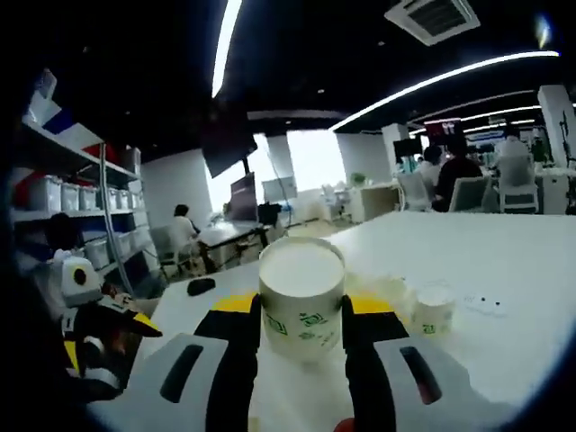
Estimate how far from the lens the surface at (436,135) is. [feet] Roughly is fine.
7 ft
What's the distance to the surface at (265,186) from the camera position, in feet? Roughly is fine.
16 ft
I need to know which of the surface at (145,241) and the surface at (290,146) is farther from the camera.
The surface at (290,146)
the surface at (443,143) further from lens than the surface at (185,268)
No
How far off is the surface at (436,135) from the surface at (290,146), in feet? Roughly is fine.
12 ft
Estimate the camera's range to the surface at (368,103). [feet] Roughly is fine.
13 ft
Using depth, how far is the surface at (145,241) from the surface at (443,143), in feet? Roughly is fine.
17 ft
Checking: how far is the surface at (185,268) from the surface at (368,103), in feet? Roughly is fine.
18 ft
